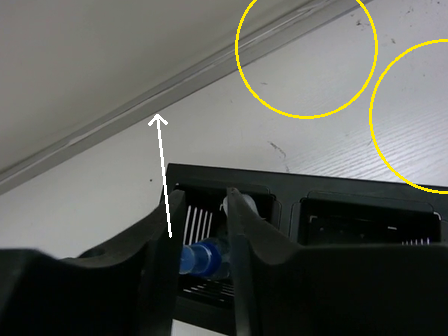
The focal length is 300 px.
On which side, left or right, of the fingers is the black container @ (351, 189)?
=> right
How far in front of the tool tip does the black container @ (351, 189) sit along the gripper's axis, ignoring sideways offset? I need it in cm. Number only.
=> 2.0
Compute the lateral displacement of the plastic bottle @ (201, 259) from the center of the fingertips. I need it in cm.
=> 0.4 left
